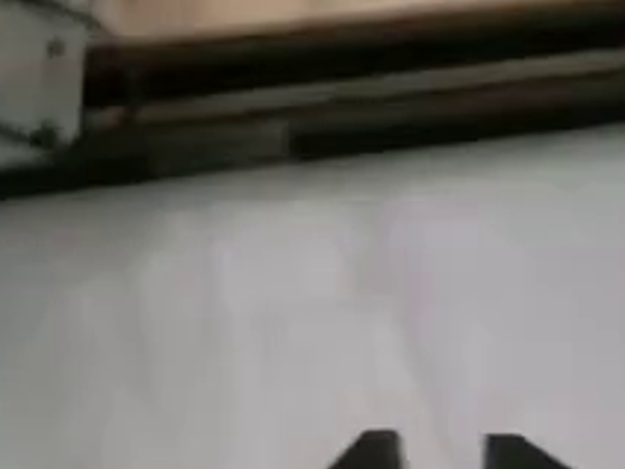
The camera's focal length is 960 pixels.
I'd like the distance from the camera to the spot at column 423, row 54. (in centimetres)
40.6
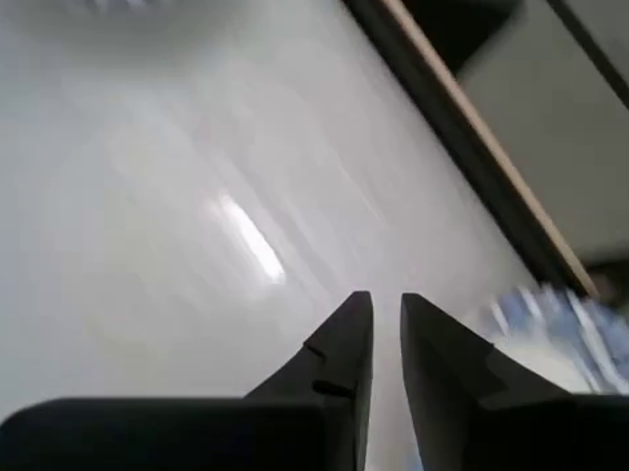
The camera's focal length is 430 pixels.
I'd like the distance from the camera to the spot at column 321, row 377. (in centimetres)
6.2
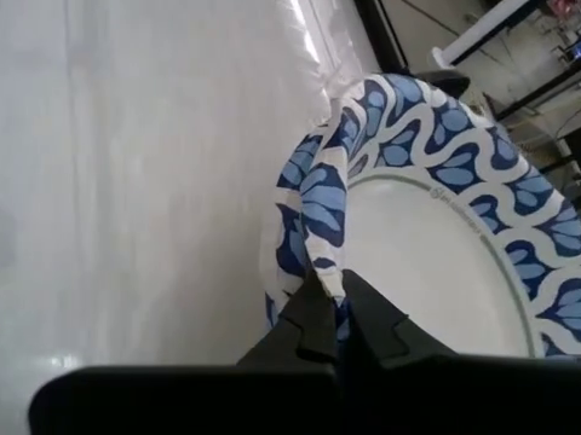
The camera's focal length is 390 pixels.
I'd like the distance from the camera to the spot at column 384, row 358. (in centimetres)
6.1
